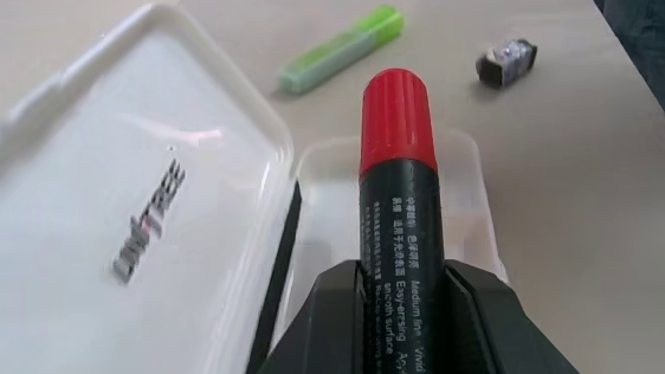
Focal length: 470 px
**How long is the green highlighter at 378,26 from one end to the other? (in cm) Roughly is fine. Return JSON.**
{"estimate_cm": 10}

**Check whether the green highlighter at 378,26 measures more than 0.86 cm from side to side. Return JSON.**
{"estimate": true}

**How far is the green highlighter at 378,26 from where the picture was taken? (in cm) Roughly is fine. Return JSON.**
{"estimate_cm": 33}

